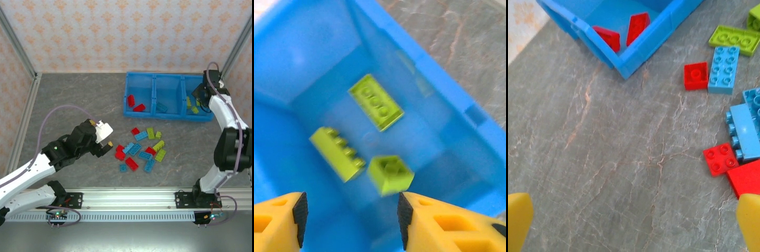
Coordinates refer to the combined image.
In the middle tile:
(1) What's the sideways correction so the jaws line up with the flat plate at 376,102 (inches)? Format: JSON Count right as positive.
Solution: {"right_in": 1.1}
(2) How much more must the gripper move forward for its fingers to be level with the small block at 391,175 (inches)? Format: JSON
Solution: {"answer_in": 3.2}
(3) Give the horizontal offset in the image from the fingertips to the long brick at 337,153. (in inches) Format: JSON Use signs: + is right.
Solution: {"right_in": -0.6}
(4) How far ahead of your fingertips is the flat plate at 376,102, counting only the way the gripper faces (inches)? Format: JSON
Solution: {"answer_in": 6.2}
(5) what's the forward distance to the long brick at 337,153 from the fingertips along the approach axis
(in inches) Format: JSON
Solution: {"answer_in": 4.5}
